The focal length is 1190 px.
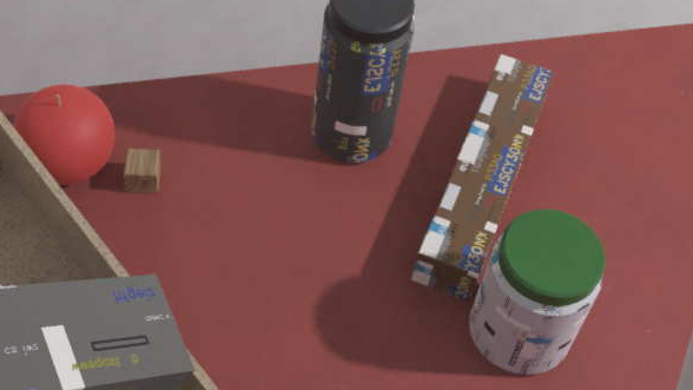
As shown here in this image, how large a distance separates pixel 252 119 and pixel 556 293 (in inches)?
12.26

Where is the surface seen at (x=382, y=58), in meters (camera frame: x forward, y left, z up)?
(0.837, -0.025, 0.096)

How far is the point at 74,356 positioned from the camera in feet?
2.217

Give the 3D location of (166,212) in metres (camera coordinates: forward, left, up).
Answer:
(0.899, 0.136, -0.013)

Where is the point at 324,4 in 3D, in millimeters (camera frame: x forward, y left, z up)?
(1409, 26, 226)

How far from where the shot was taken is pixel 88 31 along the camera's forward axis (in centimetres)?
136.1

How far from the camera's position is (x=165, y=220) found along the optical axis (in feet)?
2.936

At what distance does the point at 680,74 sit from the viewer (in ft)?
3.374

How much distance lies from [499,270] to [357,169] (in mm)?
190

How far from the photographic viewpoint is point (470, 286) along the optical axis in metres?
0.863

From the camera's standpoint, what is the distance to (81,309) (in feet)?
2.290

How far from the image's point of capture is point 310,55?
148.1 centimetres

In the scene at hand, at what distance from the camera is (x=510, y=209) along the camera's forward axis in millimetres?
931

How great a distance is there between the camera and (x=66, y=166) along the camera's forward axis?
33.94 inches
